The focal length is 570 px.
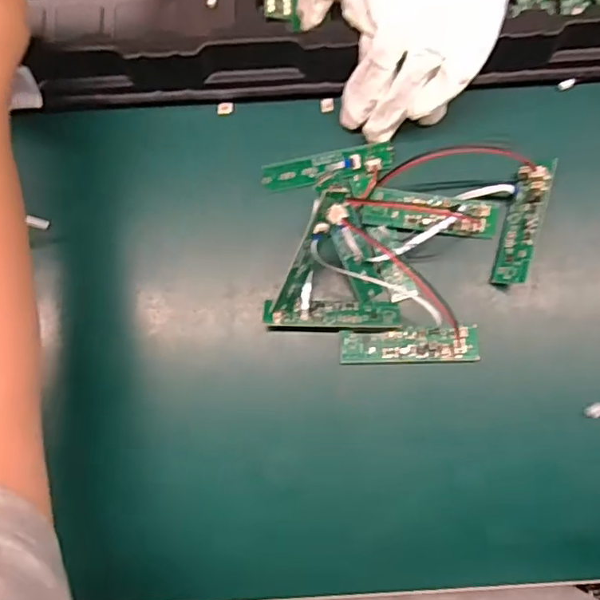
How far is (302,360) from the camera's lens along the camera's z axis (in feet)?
1.136

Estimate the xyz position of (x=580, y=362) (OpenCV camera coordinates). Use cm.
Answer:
(17.2, 3.9, 34.1)

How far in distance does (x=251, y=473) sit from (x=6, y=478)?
0.135 m

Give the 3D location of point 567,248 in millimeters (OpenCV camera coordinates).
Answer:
(169, -32, 352)

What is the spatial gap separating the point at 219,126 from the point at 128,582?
0.282 m

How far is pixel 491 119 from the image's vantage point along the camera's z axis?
372 millimetres

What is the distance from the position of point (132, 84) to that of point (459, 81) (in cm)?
20.6

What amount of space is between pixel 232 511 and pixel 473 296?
0.196 metres

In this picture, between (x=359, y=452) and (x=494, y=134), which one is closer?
(x=359, y=452)

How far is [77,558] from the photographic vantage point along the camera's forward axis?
31.2 centimetres

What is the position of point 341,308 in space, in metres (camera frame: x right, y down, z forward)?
(0.026, 0.005, 0.348)

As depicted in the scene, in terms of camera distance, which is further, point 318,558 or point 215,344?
point 215,344

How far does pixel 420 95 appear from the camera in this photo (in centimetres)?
34.0

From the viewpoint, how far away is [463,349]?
336mm

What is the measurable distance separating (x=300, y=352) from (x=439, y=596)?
0.169 metres

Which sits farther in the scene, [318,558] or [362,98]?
[362,98]

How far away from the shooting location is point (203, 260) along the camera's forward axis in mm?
364

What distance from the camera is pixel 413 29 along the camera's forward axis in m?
0.336

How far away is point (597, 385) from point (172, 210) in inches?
11.30

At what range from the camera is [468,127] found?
1.222 ft

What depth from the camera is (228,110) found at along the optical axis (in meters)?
0.381
